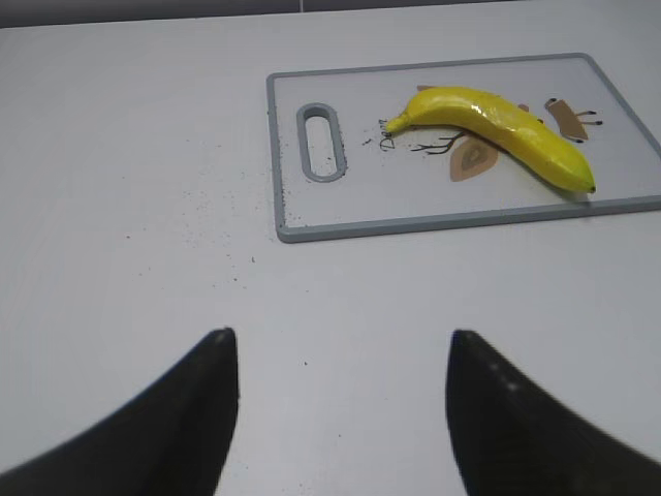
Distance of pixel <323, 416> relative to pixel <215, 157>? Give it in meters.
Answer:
Just about 0.267 meters.
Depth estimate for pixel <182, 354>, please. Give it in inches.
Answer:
It's roughly 14.1 inches from the lens.
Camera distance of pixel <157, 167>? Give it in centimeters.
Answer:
47.5 centimeters.
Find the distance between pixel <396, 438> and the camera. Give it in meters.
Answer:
Pixel <396, 438> sits about 0.319 meters away.
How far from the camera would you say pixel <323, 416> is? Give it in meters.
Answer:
Maybe 0.328 meters.
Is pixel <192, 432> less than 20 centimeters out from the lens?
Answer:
yep
